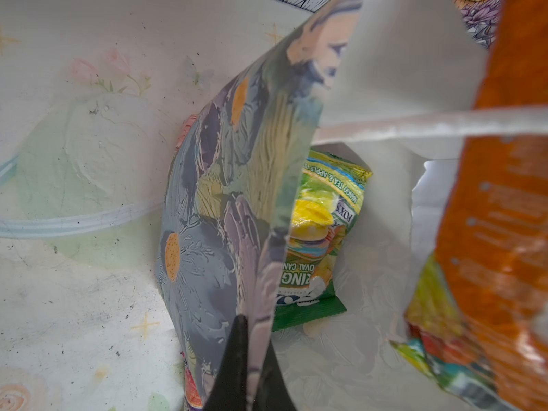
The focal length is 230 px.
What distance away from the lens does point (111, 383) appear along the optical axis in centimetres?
25.9

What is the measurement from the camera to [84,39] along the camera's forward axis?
226 millimetres

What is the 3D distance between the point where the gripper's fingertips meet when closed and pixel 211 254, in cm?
4.1

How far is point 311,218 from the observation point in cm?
23.2

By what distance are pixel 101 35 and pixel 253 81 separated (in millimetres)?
267

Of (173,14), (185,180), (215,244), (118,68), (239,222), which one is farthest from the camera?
(173,14)

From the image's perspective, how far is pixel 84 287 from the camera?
0.786ft

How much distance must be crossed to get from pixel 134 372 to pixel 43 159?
25.2 centimetres

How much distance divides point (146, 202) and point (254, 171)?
0.781ft

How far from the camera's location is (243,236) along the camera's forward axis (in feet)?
0.279

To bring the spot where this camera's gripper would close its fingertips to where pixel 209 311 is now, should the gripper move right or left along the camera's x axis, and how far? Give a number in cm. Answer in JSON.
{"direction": "left", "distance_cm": 2.6}

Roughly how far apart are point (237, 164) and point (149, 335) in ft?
0.940

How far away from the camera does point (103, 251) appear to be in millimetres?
247

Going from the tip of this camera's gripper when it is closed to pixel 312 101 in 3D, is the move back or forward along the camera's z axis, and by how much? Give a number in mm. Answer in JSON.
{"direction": "back", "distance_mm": 36}

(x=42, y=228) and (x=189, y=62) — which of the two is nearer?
(x=42, y=228)

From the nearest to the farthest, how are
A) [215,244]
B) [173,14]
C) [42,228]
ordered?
[215,244] < [42,228] < [173,14]

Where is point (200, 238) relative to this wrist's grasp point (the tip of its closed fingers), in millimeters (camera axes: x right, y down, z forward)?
(-34, -31, 33)

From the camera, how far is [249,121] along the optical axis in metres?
0.087

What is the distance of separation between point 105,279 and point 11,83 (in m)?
0.208

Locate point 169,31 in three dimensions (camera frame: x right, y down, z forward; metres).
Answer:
(-0.129, -0.201, 0.269)

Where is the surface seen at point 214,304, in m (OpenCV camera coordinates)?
(-0.031, 0.047, 0.115)

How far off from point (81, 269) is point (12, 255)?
0.195ft

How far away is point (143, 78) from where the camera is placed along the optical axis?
0.257 metres

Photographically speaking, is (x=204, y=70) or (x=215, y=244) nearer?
(x=215, y=244)

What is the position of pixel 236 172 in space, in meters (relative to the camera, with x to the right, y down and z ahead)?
(-0.016, -0.013, 0.094)

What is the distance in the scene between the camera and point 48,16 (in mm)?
210
